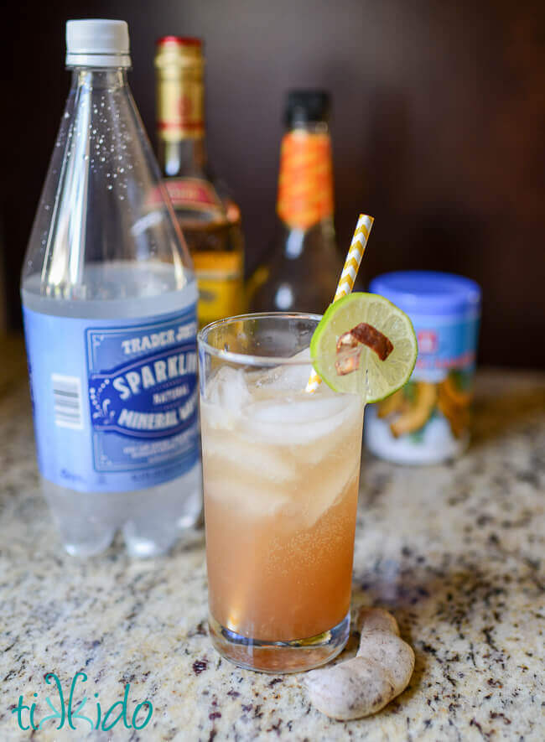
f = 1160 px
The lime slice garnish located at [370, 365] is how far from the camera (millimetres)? 531
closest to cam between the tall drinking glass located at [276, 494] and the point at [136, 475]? tall drinking glass located at [276, 494]
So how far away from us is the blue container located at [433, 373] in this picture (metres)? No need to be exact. 0.73
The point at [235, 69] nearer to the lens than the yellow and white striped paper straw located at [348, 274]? no
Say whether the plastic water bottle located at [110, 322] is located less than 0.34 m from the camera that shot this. no
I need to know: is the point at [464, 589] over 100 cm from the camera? no
